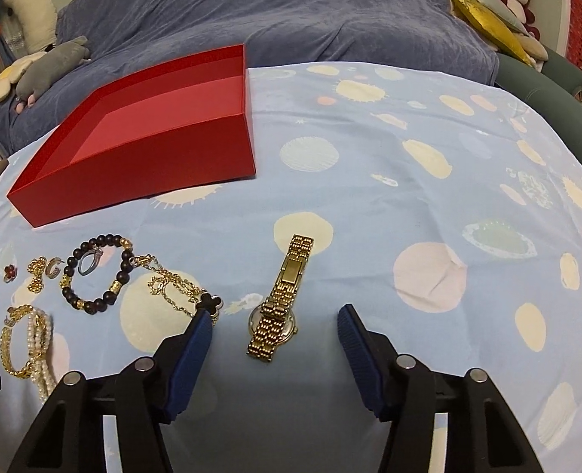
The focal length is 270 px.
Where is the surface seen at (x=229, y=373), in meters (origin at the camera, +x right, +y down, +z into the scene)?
(-0.027, 0.063, 0.108)

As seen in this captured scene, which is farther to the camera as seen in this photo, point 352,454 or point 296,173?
point 296,173

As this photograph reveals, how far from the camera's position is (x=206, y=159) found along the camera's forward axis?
165 mm

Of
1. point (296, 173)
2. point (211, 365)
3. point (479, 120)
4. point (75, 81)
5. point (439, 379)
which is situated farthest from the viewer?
point (75, 81)

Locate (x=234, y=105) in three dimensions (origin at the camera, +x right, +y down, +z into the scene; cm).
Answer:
(-5.9, -14.2, 25.8)

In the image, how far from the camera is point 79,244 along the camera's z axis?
15.7 centimetres

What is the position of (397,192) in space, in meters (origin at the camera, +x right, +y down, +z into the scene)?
(0.074, -0.030, 0.173)

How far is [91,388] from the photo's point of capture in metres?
0.057

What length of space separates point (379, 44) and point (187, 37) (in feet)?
2.036

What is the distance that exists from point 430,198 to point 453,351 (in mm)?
106

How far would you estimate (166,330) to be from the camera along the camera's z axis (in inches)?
4.73

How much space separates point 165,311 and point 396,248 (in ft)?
0.441

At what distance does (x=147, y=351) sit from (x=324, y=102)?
272 millimetres

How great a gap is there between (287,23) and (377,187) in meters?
0.796

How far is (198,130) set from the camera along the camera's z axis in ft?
0.482

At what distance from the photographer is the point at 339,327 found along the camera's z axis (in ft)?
0.384

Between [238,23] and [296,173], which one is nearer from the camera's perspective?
[296,173]

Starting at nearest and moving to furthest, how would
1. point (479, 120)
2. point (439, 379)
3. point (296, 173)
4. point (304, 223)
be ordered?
point (439, 379)
point (304, 223)
point (296, 173)
point (479, 120)

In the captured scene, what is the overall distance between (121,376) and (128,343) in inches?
2.60

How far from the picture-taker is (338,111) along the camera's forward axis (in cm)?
24.3

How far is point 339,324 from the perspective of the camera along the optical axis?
117 millimetres

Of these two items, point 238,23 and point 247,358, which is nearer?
point 247,358

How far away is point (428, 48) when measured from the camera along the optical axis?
64.6cm
